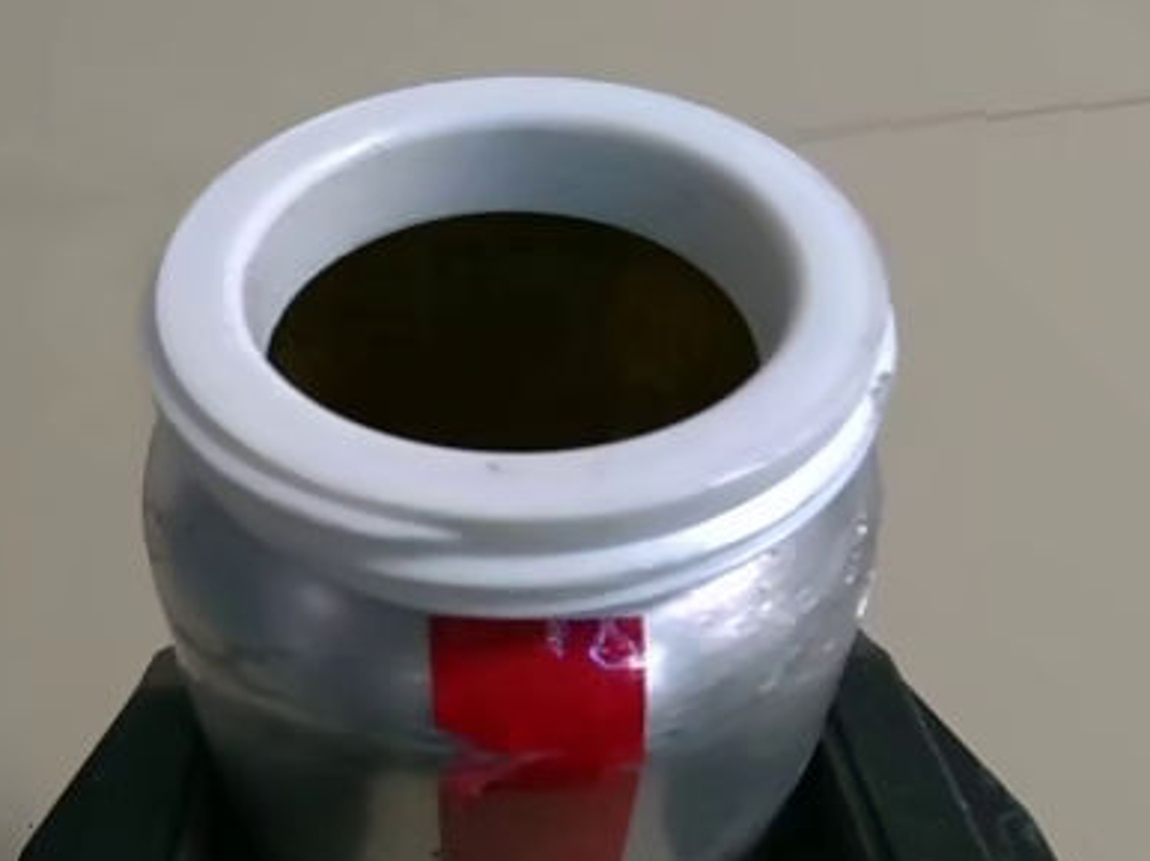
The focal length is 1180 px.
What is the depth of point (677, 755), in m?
0.073
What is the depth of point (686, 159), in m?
0.082
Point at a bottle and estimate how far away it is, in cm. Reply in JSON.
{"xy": [510, 624], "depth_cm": 6.8}
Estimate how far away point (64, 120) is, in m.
0.337
